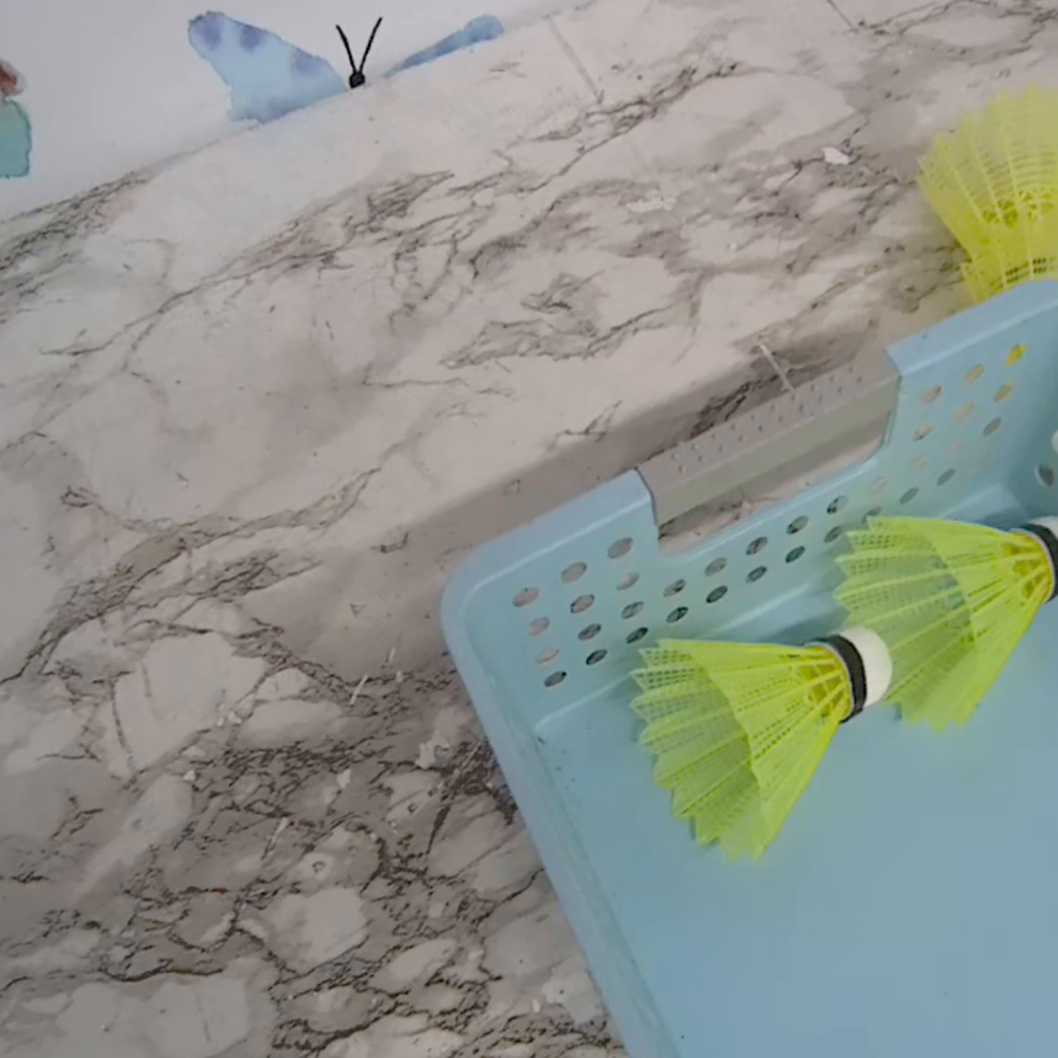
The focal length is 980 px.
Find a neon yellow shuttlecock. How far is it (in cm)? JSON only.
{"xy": [940, 584], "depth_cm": 29.3}
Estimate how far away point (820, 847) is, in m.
0.306
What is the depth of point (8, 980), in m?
0.302
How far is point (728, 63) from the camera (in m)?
0.448
